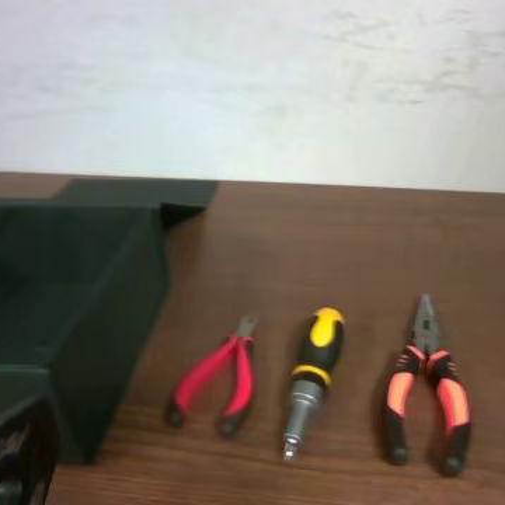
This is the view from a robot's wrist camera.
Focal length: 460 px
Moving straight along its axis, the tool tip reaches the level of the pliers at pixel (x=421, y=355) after 191 millimeters.
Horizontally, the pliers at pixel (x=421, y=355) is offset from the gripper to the right.
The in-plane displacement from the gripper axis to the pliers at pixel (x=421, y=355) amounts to 85 millimeters right and 130 millimeters down.
